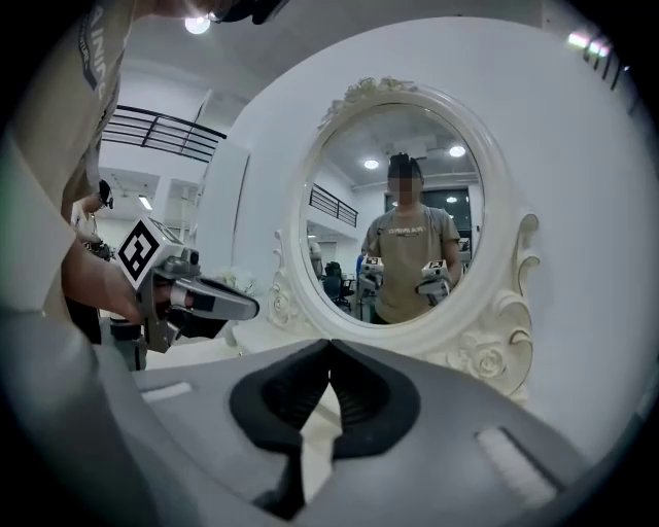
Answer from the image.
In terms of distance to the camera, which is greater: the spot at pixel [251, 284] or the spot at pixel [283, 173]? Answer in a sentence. I'd go with the spot at pixel [283, 173].
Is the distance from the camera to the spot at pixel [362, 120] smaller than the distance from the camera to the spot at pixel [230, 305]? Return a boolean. false
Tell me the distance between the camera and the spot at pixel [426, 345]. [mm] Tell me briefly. Looks like 220 mm.
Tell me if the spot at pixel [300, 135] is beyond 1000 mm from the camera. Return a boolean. false
